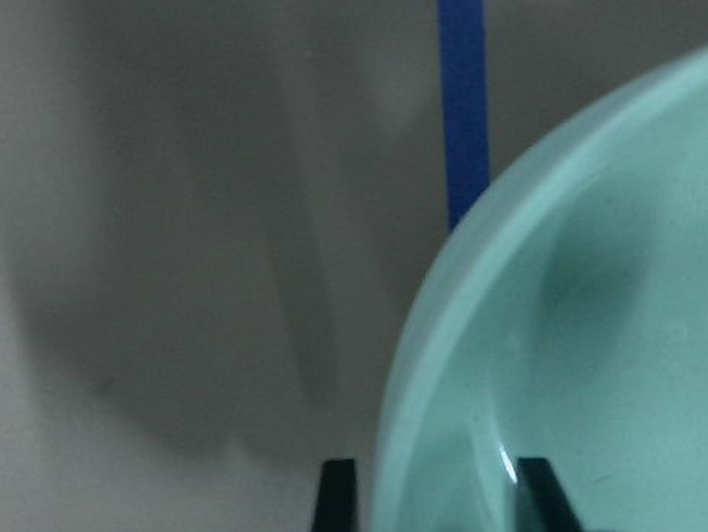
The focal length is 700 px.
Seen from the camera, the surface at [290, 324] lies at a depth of sixteen centimetres.
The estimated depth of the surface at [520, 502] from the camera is fifteen centimetres.
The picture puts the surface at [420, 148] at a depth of fifteen centimetres.
